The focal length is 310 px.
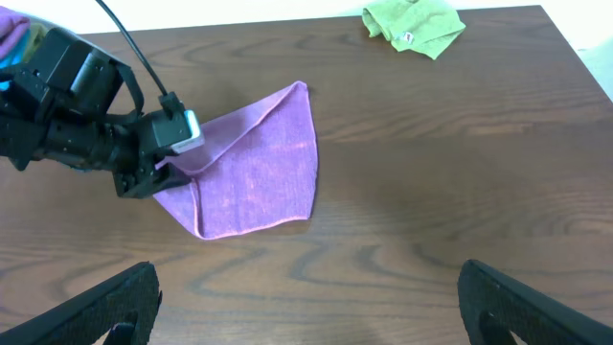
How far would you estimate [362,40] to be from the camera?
65.8cm

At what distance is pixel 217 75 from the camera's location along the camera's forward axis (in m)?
0.63

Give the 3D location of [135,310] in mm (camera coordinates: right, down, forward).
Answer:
(-45, 38, 83)

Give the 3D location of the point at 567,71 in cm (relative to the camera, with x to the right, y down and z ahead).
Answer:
(50.4, -19.0, 58.8)

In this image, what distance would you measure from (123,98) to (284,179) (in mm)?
377

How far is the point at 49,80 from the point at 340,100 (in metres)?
0.43

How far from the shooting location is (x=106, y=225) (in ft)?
1.55

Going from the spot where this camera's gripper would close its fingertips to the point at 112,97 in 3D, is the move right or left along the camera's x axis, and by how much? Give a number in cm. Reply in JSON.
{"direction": "left", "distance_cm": 19.9}

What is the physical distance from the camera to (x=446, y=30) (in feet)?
2.04

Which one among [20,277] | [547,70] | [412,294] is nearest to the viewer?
[412,294]

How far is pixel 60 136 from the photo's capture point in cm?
30.0

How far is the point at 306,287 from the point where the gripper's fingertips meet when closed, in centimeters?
34.1

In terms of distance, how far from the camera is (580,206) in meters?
0.45

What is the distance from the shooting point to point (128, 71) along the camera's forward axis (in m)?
0.32

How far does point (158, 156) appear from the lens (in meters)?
0.39

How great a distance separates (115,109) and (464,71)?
2.219 ft

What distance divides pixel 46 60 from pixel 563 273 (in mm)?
634

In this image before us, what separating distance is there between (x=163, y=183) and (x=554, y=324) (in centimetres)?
42.1

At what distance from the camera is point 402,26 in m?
0.61

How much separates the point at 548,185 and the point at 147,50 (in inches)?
31.47

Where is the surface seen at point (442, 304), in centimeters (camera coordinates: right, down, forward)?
(17.7, 17.1, 39.6)

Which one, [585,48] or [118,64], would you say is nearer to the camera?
[118,64]

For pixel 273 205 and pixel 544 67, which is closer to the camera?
pixel 273 205

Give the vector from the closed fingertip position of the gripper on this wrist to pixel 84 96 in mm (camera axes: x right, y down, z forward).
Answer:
(-210, -106, 201)

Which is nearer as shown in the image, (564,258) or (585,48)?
(564,258)

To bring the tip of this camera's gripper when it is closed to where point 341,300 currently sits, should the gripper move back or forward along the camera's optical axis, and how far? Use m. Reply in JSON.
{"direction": "forward", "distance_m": 0.309}

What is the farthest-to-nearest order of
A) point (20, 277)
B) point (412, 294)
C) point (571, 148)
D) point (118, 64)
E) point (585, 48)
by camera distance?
point (585, 48) > point (571, 148) > point (20, 277) > point (412, 294) > point (118, 64)
